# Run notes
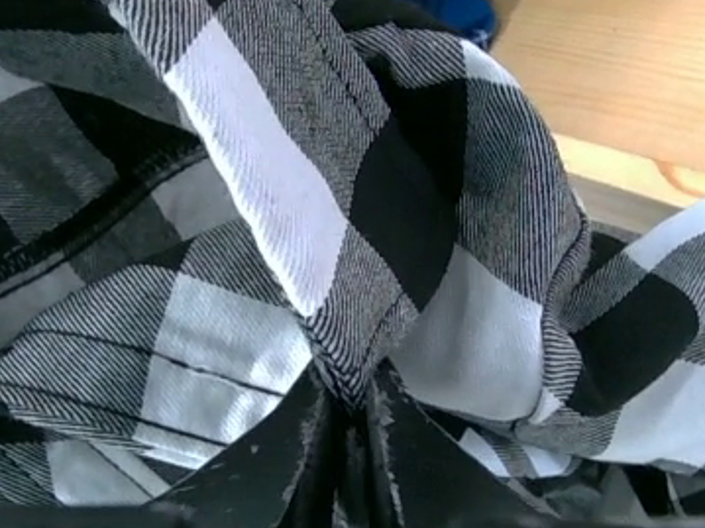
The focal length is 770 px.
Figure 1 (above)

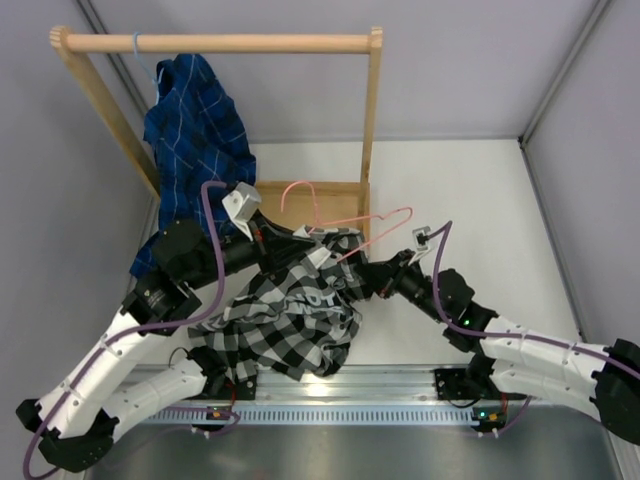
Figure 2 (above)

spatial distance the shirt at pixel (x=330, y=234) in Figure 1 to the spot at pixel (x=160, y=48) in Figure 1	0.039m
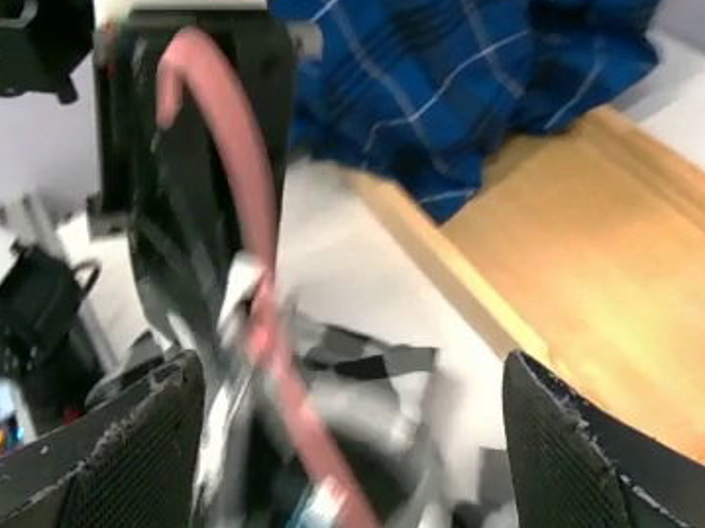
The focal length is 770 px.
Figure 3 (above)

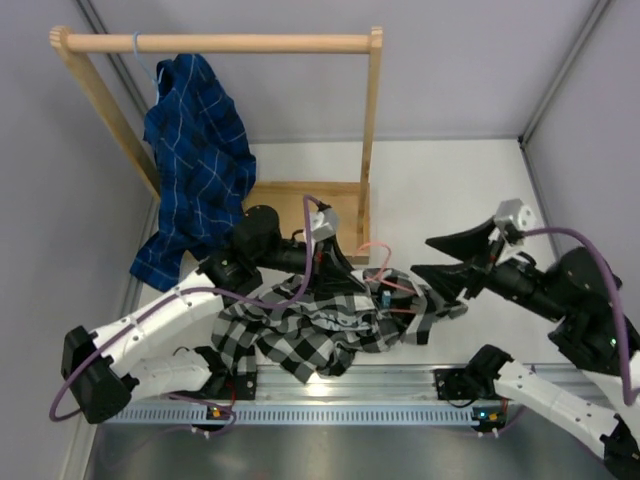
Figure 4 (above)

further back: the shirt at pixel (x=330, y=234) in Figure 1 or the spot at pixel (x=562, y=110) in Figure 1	The spot at pixel (x=562, y=110) in Figure 1
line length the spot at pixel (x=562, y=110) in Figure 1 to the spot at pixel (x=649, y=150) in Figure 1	0.069m
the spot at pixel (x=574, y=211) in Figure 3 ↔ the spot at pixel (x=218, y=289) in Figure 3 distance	0.515m
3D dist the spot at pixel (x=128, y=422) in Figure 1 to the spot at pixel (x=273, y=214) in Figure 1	0.065m
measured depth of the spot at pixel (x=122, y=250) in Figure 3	0.798m
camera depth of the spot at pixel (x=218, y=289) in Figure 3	0.262m
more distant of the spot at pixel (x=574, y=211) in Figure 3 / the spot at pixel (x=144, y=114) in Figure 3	The spot at pixel (x=574, y=211) in Figure 3
